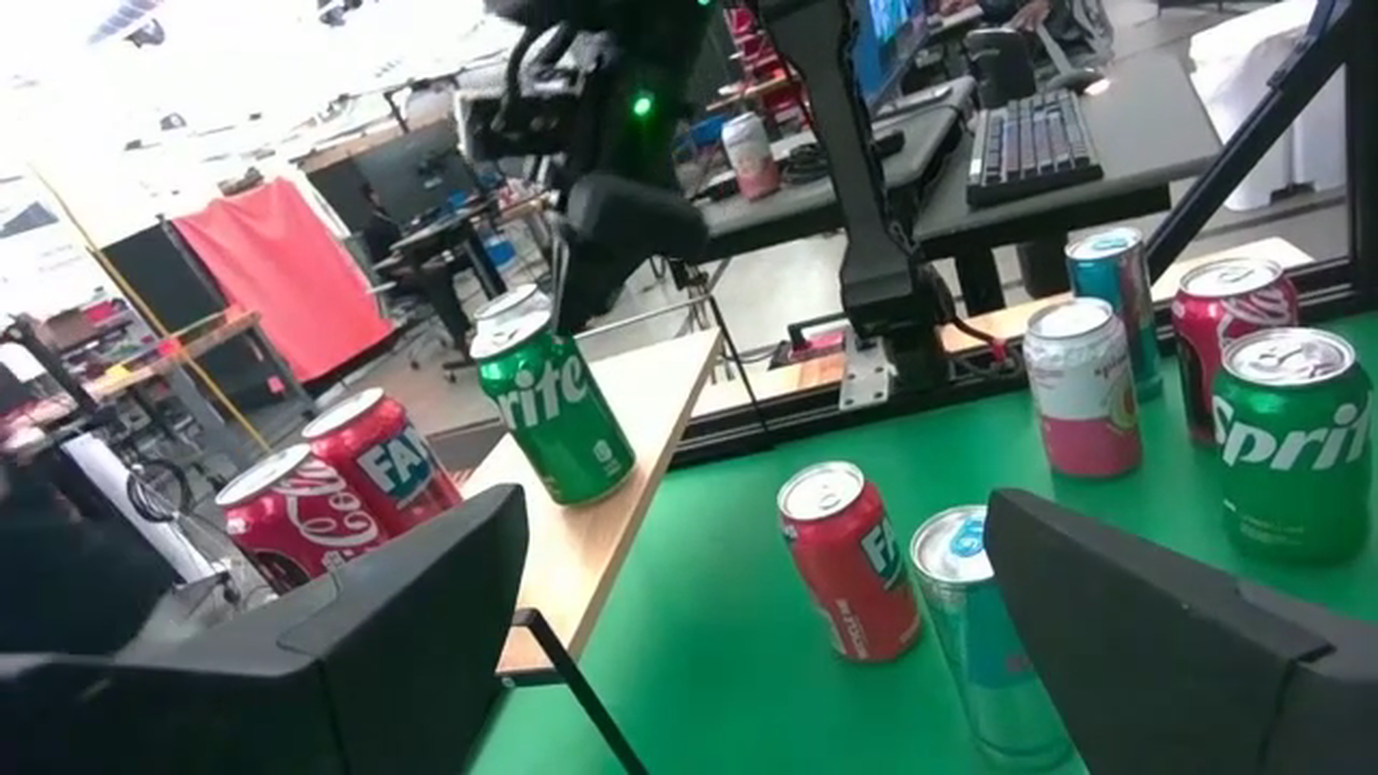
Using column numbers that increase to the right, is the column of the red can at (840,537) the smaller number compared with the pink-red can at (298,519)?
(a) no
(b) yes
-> (a)
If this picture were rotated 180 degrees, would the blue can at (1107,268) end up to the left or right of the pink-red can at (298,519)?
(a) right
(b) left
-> (b)
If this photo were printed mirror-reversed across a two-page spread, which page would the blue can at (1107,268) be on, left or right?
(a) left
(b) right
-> (a)
